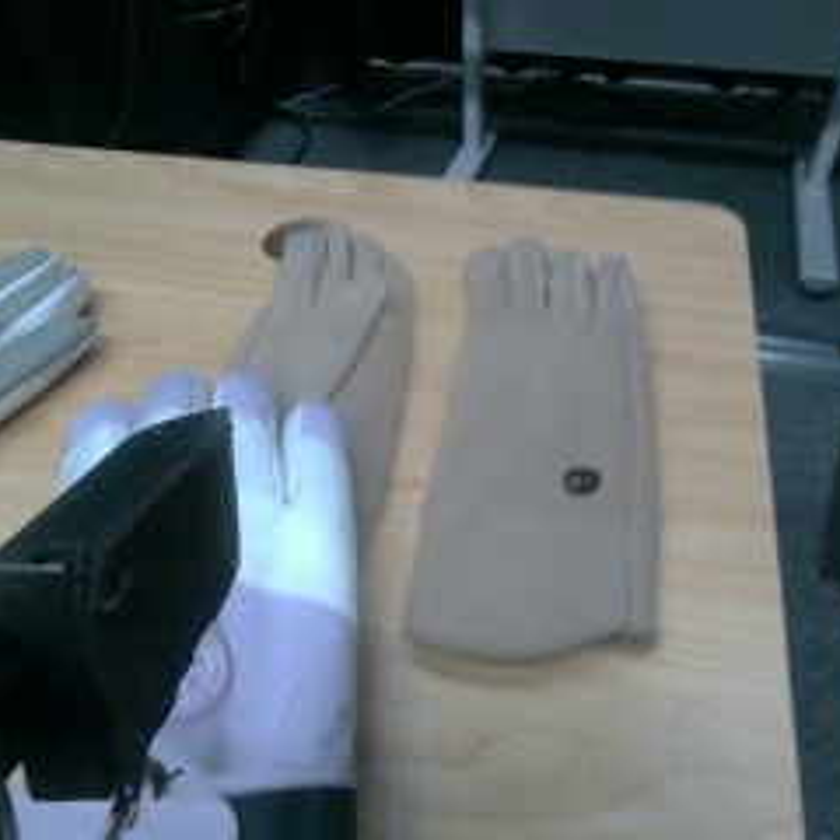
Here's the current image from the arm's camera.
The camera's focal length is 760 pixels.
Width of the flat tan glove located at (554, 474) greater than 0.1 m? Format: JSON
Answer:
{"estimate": false}
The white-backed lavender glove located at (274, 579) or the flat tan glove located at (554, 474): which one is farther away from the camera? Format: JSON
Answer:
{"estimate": "flat tan glove"}
